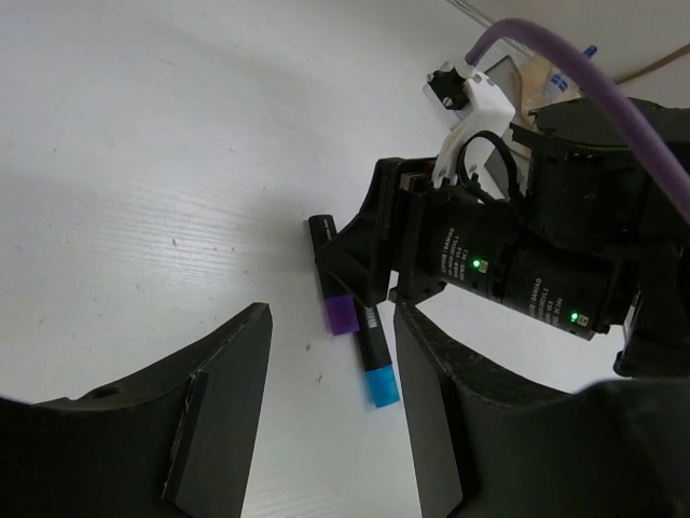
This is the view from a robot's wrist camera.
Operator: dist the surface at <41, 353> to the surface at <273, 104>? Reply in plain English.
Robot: Just about 26.3 cm.
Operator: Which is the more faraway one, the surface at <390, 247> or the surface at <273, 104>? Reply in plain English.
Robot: Farther: the surface at <273, 104>
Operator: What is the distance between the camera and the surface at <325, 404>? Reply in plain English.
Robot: Depth: 34.0 cm.
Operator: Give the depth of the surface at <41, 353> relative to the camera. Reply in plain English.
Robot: About 24.3 cm.
